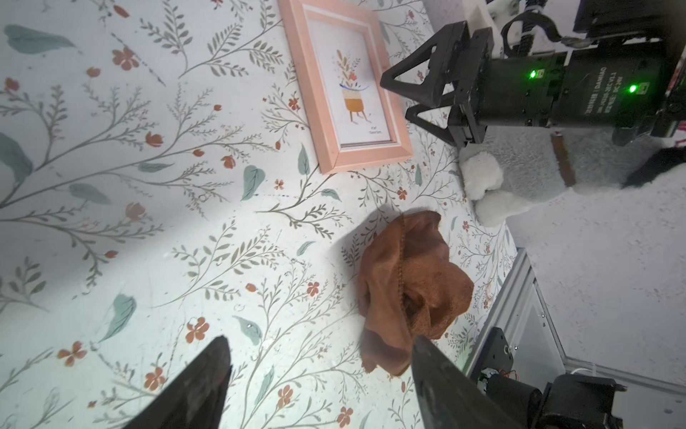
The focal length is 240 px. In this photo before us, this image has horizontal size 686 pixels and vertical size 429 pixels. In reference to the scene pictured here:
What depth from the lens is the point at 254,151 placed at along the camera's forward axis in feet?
0.703

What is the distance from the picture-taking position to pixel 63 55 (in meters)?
0.153

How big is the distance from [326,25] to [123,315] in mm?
310

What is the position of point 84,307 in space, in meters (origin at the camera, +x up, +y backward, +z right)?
(-0.055, -0.148, -0.151)

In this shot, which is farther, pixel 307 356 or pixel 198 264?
pixel 307 356

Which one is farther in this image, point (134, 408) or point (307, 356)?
point (307, 356)

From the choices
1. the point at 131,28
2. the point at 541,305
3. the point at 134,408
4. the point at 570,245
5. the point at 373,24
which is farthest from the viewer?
the point at 541,305

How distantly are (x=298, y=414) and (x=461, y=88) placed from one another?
30.9cm

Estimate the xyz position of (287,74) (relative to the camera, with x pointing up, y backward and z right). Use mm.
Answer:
(130, -242, -42)

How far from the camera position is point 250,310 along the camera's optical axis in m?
0.199

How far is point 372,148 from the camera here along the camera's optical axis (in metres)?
0.279

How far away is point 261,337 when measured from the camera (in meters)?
0.201

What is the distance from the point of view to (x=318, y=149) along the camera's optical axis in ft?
0.815

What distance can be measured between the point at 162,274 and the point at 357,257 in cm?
17.9

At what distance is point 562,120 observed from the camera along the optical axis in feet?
0.649

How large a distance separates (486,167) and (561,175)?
0.291 feet

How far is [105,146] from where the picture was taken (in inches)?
6.29

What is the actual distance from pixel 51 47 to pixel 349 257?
269 millimetres

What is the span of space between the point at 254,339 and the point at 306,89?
22.2 cm

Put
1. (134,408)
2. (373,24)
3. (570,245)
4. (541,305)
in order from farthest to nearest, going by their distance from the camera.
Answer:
(541,305) → (570,245) → (373,24) → (134,408)

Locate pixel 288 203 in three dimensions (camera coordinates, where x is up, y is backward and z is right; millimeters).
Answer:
(8, -227, -39)

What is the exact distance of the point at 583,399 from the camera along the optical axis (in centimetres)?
29.1

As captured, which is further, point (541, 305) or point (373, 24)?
point (541, 305)
